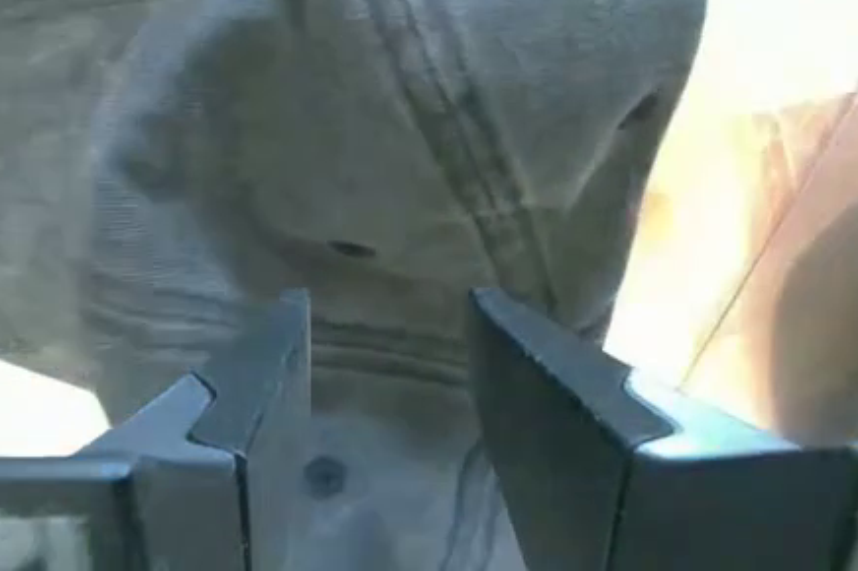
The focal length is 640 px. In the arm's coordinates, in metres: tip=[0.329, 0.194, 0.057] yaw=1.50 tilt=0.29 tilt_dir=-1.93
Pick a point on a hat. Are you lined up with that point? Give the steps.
Hat: at (209, 99)
Spot straight below the gripper: (442, 240)
Error right in the picture ~ -0.058 m
Error up in the picture ~ 0.032 m
Picture right, in the arm's axes = (cos(yaw), sin(yaw)) = (cos(1.50), sin(1.50)) = (0.071, 0.997)
Picture up, in the arm's axes = (-sin(yaw), cos(yaw)) = (-0.997, 0.071)
Move = error right * picture right + error up * picture up = -0.058 * (0.071, 0.997) + 0.032 * (-0.997, 0.071) = (-0.036, -0.056) m
New position = tip + move = (0.329, 0.194) + (-0.036, -0.056) = (0.293, 0.138) m
Length of the move = sqrt((-0.036)**2 + (-0.056)**2) = 0.067 m
Lined up (within 0.02 m)? 0.067 >= 0.02, so no
